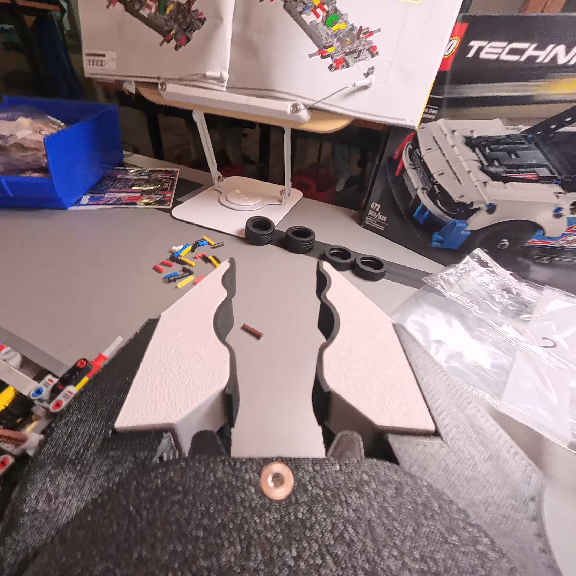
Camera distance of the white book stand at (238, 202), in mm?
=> 474 mm
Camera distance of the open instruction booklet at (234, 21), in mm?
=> 331 mm
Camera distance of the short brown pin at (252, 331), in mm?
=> 269 mm
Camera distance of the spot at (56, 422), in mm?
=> 61 mm
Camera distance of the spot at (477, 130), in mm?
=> 320 mm
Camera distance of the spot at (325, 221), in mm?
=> 477 mm
